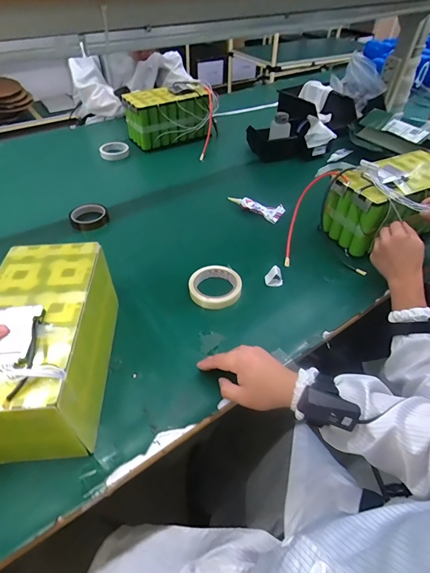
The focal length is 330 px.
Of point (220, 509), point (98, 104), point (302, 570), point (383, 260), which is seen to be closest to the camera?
point (302, 570)

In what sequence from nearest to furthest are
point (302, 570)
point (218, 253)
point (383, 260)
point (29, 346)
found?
1. point (302, 570)
2. point (29, 346)
3. point (383, 260)
4. point (218, 253)

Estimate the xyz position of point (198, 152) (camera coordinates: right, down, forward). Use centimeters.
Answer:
(-5.4, -44.1, 108.7)

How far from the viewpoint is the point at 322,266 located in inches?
27.47

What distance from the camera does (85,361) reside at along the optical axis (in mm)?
431

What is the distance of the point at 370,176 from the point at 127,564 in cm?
79.5

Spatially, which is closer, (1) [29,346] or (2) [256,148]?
(1) [29,346]

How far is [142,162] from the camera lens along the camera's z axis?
3.540ft

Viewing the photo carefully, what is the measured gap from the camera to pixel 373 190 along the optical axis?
0.642 metres

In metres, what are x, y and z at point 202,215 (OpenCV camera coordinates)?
(-0.032, -0.176, 0.819)

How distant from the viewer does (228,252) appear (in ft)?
2.375

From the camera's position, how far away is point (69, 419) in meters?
0.374

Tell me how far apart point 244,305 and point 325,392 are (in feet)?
0.899

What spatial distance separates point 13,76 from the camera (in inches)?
88.45

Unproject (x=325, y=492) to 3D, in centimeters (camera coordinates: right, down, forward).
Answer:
(18.3, 34.0, 54.5)

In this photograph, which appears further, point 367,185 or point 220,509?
point 220,509

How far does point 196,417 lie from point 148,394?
83 millimetres

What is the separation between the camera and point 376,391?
18.14 inches

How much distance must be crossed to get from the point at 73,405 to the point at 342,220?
604mm

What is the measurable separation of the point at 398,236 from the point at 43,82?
263.8cm

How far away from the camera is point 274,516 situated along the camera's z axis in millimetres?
536

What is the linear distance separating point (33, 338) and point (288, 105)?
1.058 metres
